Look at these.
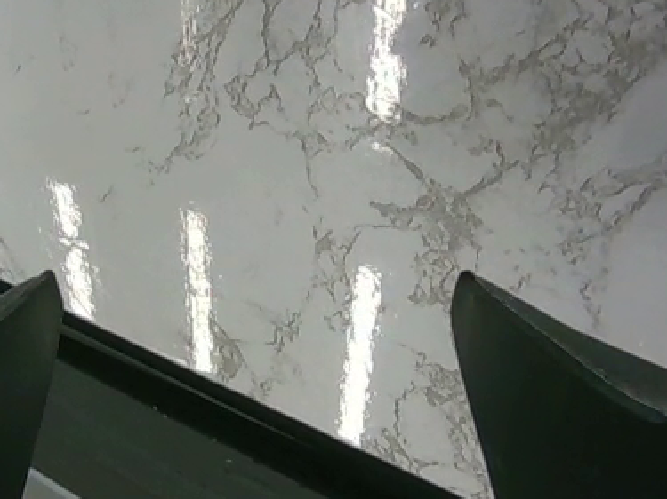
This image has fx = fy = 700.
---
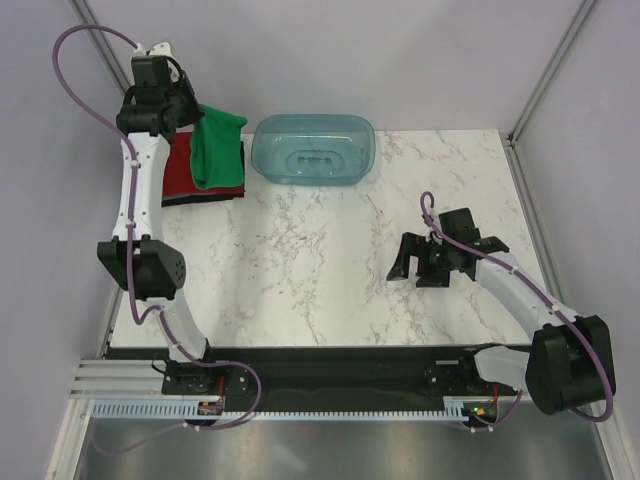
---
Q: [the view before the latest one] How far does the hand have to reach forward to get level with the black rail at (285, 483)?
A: 2.2 cm
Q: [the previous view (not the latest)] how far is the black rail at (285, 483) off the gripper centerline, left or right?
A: right 1.2 cm
